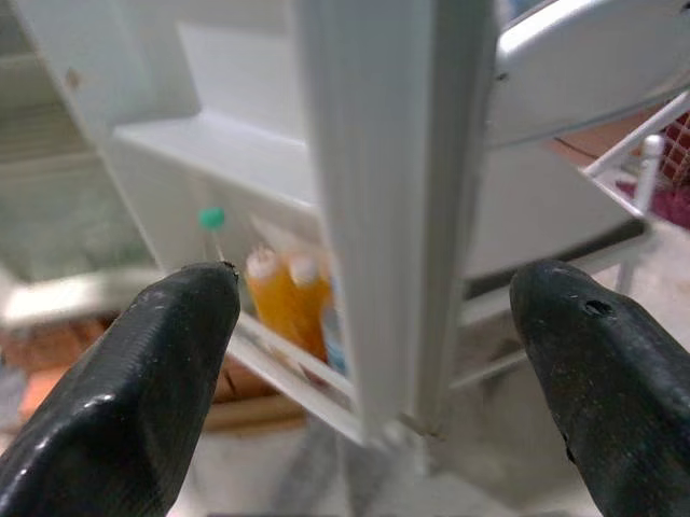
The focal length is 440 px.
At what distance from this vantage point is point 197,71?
0.428m

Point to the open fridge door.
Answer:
(377,194)

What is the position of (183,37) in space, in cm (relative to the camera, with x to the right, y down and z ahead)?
(-15.3, -21.0, 41.2)

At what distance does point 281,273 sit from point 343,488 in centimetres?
49.7

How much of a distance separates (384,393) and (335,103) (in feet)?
0.957

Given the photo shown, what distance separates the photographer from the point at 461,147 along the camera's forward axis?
26.9 centimetres

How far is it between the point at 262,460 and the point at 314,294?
0.529 metres

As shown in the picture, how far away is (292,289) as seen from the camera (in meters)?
0.501

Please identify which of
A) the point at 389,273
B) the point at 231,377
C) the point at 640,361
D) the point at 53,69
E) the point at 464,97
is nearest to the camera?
the point at 640,361

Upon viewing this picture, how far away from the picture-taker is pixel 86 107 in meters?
0.440

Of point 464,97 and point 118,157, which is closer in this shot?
point 464,97

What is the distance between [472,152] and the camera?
27.4 centimetres

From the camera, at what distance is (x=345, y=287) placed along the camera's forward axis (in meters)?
0.304

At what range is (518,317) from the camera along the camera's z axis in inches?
3.92

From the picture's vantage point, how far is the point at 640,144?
66.5 centimetres

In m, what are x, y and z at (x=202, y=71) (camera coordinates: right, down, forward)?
(-0.140, -0.182, 0.424)

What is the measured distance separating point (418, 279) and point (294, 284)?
19.6 centimetres

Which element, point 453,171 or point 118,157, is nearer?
point 453,171
